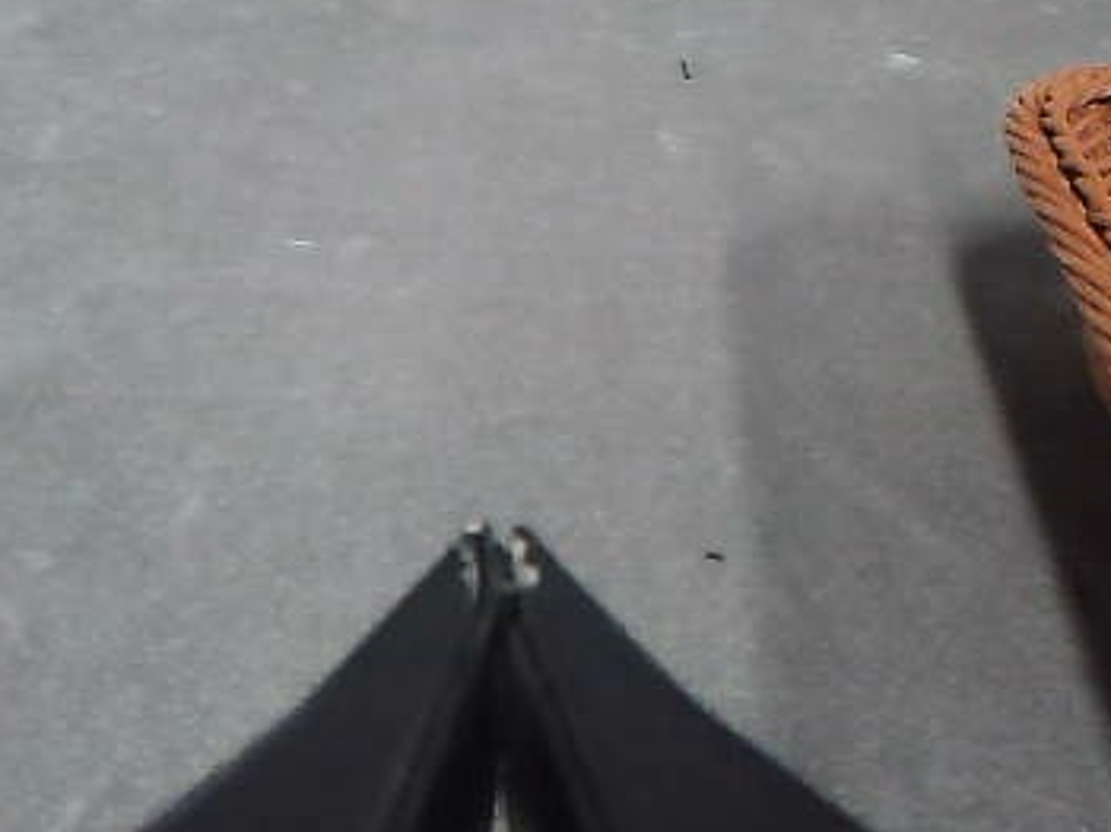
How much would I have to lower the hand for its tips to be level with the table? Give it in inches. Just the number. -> 4.6
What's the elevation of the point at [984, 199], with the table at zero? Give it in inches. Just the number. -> 0.0
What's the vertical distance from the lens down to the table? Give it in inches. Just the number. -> 8.3
